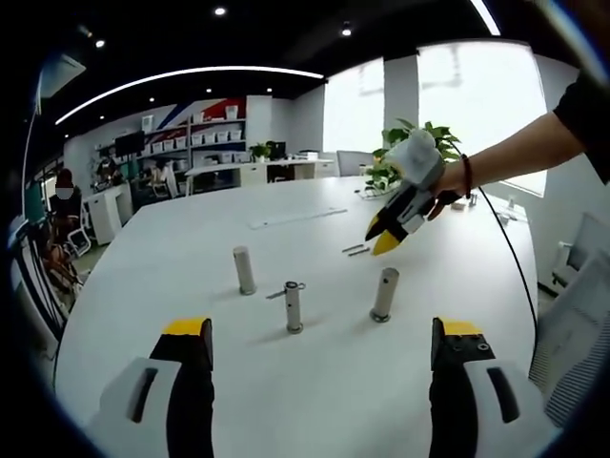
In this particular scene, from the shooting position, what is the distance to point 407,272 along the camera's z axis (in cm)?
31.0

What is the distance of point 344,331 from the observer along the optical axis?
8.02 inches

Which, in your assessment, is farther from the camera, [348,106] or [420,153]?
[348,106]

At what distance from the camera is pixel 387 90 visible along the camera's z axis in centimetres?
238.5

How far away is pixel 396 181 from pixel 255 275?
2.410 feet

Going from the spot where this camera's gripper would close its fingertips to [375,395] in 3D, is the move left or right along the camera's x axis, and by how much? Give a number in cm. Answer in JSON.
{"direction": "right", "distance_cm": 4.7}

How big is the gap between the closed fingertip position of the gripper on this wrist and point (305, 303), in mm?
134

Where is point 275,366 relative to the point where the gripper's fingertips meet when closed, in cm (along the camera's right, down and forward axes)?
(-4.3, 6.9, 4.3)

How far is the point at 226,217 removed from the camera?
551mm

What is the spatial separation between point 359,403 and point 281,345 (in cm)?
9.9

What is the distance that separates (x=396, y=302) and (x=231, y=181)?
430.3 centimetres

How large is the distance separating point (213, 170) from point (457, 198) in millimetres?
3334

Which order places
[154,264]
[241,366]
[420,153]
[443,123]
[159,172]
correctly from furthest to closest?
[159,172]
[443,123]
[154,264]
[420,153]
[241,366]

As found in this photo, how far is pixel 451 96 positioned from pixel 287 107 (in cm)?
469.3

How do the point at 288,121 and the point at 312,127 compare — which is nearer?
the point at 312,127

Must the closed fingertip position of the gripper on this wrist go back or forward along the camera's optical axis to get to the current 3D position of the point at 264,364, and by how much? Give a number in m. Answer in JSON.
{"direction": "forward", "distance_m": 0.044}

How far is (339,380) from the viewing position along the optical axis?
0.481ft

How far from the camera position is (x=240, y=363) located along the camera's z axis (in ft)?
0.514

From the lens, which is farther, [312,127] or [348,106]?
[312,127]

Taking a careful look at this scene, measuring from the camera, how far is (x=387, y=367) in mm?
155

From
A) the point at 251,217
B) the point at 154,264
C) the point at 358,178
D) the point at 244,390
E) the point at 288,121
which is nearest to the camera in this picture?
the point at 244,390

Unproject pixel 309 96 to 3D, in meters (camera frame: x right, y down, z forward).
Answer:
(-0.216, -3.509, 4.386)

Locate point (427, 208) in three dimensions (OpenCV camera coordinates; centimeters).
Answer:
(15.9, -3.5, 26.1)

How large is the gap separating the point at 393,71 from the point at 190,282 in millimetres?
3432

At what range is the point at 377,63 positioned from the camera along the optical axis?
2459 mm

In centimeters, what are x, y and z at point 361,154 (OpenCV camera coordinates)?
(42.5, -75.3, 181.2)

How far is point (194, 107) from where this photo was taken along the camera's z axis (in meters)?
3.908
